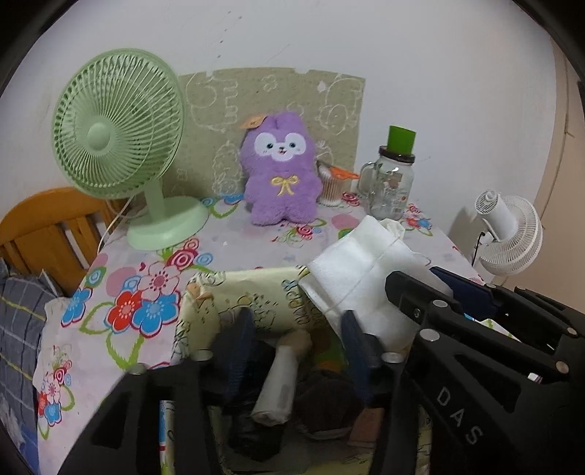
range to the yellow cartoon-print fabric bin at 256,289: 7 in
the point at 268,394 z-depth: 5 in
the point at 339,428 depth estimate: 5 in
extra camera distance the point at 167,228 compared to the point at 358,339: 10 in
